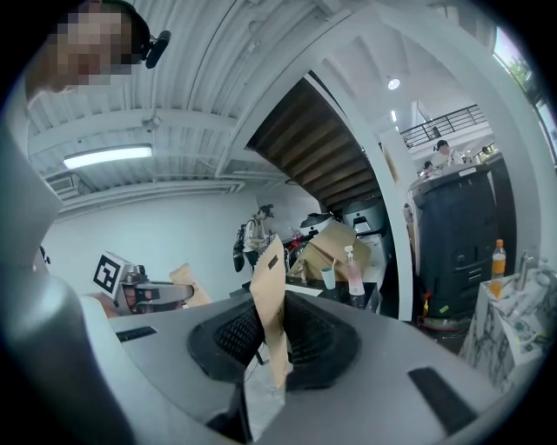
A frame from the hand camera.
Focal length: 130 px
Prompt: closer to camera: the spot at column 322, row 198 or the spot at column 177, row 235?
Response: spot at column 177, row 235

Prompt: How far does the camera sit from the spot at column 234, row 236, in m? Just the number.
Response: 2.85

Prompt: The spot at column 336, row 126 — depth, in m? Just the number.
Response: 1.42

Prompt: Pick the nearer of the spot at column 228, row 288 and the spot at column 309, row 105.
Response: spot at column 309, row 105

